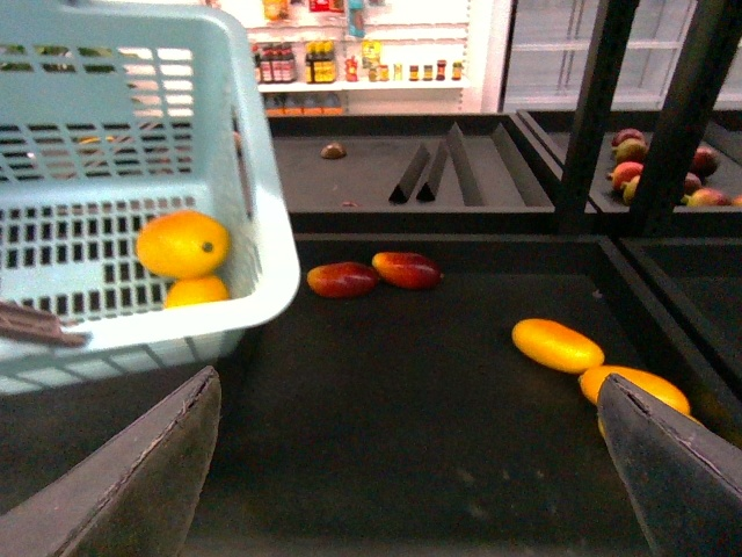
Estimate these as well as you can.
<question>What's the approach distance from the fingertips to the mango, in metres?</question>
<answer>0.293</answer>
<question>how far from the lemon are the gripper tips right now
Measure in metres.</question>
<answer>0.356</answer>
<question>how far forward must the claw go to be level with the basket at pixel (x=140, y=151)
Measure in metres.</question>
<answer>0.375</answer>
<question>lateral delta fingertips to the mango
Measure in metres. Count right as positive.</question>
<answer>-0.175</answer>
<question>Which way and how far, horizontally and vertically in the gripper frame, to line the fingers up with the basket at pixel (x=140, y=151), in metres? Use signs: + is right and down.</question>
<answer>(-0.234, 0.042)</answer>
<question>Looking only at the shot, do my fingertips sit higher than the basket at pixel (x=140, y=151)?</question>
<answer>no</answer>
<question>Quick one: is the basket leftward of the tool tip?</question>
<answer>yes</answer>
